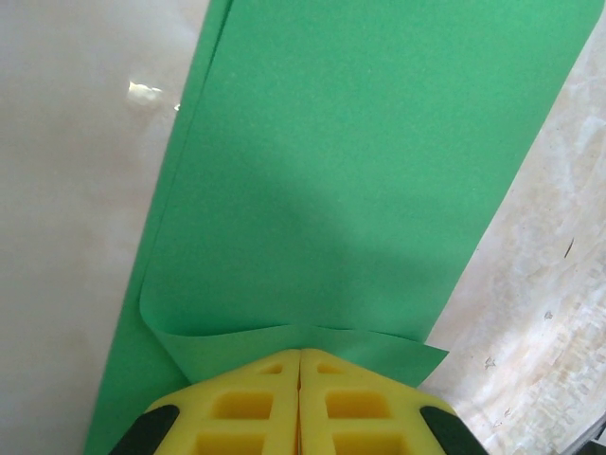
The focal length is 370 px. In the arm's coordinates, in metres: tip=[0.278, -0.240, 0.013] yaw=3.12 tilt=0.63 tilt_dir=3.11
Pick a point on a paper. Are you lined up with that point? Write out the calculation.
Paper: at (360, 171)
Where the gripper would land if it went straight down: (300, 366)
Gap right in the picture: about 0.015 m
Gap up in the picture: about 0.048 m
Picture right, in the arm's axes = (cos(yaw), sin(yaw)) = (cos(3.12), sin(3.12)) = (-1.000, 0.022)
Picture up, in the arm's axes = (-sin(yaw), cos(yaw)) = (-0.022, -1.000)
Move = gap right * picture right + gap up * picture up = 0.015 * (-1.000, 0.022) + 0.048 * (-0.022, -1.000) = (-0.016, -0.048) m
New position = tip + move = (0.278, -0.240) + (-0.016, -0.048) = (0.262, -0.288) m
Distance to move = sqrt((-0.016)^2 + (-0.048)^2) = 0.051 m
Lined up (within 0.02 m)? 0.051 >= 0.02, so no
